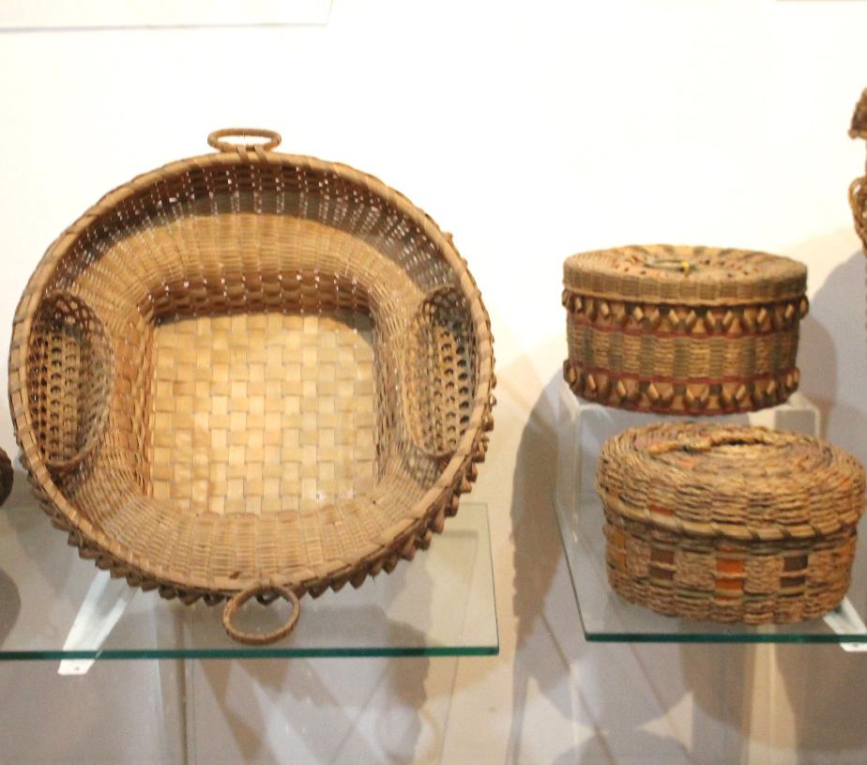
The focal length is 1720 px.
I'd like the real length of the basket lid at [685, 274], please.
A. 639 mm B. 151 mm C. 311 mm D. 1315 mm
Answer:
B
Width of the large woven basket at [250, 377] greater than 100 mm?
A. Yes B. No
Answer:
A
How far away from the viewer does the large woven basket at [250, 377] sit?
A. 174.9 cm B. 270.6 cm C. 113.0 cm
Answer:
C
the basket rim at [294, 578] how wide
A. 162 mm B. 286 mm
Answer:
B
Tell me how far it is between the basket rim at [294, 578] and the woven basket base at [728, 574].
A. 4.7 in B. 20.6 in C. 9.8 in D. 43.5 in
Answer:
C
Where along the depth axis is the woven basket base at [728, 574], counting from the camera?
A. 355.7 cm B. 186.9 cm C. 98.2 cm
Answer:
C
